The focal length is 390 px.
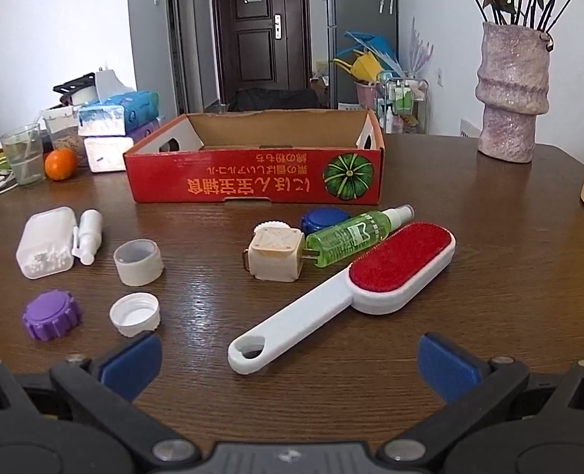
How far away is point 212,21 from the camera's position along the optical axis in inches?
164.35

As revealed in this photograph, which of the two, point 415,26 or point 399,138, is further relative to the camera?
point 415,26

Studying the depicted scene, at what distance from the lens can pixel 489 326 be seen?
10.75 inches

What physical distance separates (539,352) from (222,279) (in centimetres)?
27.0

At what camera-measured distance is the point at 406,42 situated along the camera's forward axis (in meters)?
2.42

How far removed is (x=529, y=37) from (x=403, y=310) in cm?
49.9

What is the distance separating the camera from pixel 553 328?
26.2cm

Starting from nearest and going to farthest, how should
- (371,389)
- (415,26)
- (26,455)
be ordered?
1. (26,455)
2. (371,389)
3. (415,26)

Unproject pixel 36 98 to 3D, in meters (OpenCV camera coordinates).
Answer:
(-2.100, -1.153, 2.602)

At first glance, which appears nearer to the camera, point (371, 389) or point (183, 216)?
point (371, 389)

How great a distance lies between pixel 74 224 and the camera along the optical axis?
0.40 m

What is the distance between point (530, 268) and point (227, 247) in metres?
0.30

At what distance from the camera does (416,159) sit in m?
0.60

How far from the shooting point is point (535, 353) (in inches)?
9.57

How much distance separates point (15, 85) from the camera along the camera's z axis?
2.54 meters

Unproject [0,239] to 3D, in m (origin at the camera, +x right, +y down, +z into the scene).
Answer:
(-0.401, 0.002, 0.434)

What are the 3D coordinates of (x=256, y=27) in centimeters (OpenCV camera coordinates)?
(-42.3, -249.8, 420.6)

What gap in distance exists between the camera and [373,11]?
2633mm

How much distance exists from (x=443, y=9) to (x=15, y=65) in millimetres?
3182

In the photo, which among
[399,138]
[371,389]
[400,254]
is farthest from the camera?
[399,138]

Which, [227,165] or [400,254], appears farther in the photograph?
[227,165]

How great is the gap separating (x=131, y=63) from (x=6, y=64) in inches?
49.95

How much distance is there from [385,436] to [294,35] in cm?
473.8
